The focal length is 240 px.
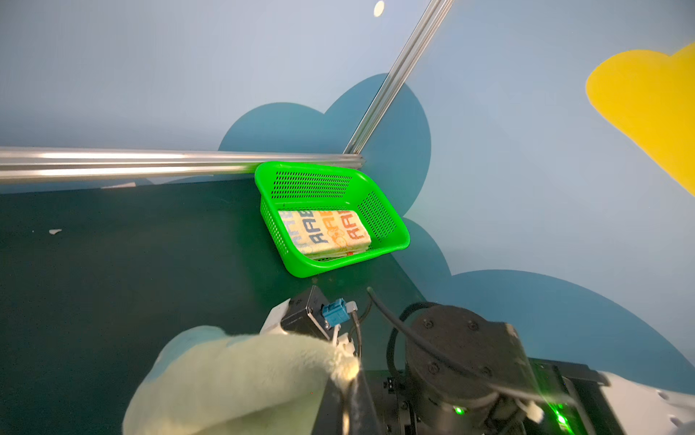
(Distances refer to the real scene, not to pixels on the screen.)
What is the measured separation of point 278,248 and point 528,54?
0.632m

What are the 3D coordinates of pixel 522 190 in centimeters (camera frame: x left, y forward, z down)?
(-40.9, 55.2, -10.1)

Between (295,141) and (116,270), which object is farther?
(295,141)

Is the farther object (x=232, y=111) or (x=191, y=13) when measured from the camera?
(x=232, y=111)

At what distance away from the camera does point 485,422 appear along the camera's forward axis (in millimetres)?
134

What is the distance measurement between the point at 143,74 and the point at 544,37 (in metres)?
0.703

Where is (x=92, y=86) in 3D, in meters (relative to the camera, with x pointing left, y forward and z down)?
(0.324, 0.315, -0.184)

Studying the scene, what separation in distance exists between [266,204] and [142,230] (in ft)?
0.653

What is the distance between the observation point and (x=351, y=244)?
0.607 meters

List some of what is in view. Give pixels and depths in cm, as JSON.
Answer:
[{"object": "green basket", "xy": [312, 184], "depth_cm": 61.9}, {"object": "striped towel", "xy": [325, 233], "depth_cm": 58.3}]

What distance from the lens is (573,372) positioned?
0.180 meters

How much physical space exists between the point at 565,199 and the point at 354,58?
21.01 inches

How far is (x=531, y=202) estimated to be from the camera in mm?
548

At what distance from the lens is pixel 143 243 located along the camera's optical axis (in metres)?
0.387

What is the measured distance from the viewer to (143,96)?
0.357 metres

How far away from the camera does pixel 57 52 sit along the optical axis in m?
0.276

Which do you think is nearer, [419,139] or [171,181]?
[171,181]

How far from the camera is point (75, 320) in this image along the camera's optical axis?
298mm
